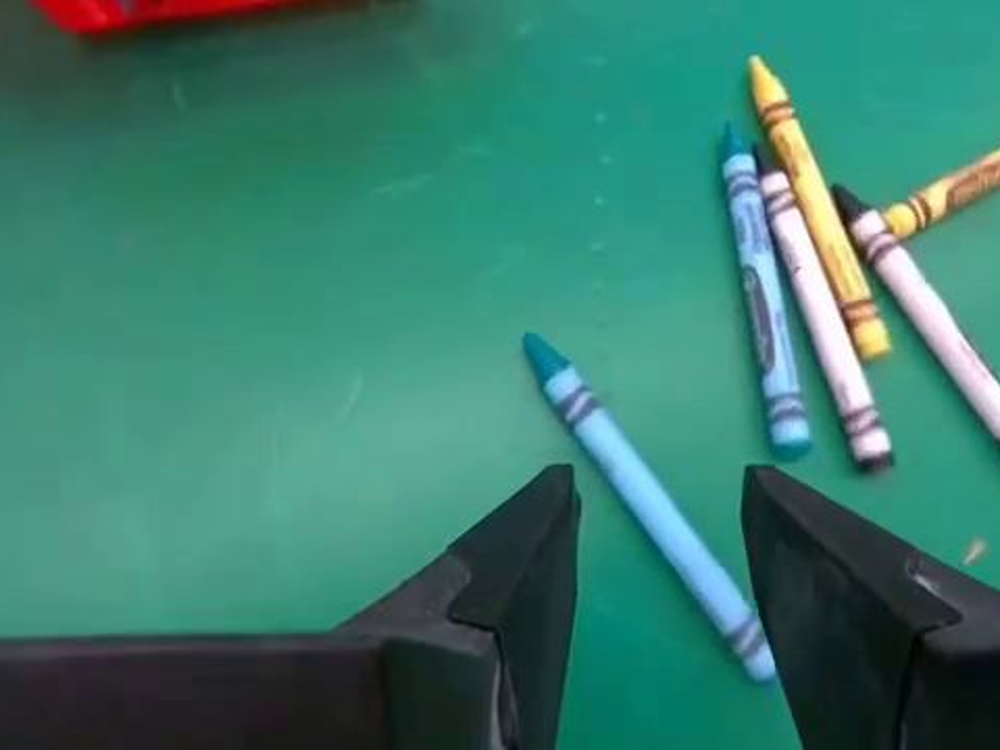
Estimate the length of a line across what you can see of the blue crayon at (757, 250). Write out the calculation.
True size ≈ 8.6 cm
Opposite edges: (737, 135), (794, 457)
Size in pixels = √((794 − 737)² + (457 − 135)²) = 327 px
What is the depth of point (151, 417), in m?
0.140
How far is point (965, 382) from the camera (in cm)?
16.9
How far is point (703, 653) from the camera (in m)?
0.144
